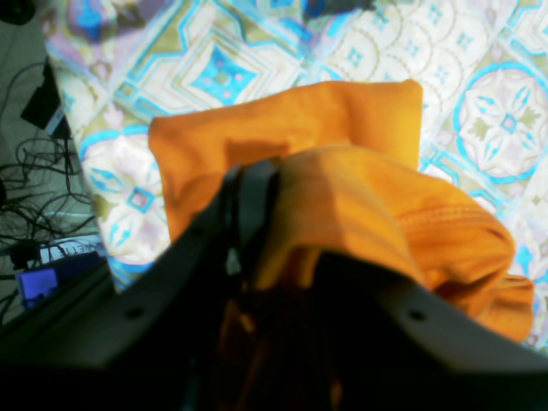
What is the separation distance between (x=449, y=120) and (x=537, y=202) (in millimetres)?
101

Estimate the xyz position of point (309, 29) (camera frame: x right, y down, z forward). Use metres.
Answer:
(0.022, -0.110, 0.196)

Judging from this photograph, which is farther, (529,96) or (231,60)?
(529,96)

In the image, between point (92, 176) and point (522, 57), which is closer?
point (92, 176)

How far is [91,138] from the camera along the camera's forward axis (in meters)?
0.177

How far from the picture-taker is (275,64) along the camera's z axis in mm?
194

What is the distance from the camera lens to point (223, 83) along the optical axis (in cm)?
18.9

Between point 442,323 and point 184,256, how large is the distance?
0.190 ft

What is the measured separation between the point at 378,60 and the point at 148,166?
0.533 ft

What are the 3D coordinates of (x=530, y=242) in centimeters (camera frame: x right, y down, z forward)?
(19.8, 2.9, 24.2)

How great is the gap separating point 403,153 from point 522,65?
0.398ft

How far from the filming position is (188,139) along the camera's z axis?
0.600 ft

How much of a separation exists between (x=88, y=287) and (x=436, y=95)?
14.52 inches

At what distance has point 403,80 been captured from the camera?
211mm

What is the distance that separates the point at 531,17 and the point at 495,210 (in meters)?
0.143

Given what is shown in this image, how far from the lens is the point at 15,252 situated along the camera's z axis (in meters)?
0.825

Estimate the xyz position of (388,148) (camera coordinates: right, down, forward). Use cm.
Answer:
(7.3, -3.7, 20.0)

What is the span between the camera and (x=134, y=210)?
185 mm

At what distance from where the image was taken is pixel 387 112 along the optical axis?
199 millimetres

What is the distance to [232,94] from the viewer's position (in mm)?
190

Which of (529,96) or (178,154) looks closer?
(178,154)
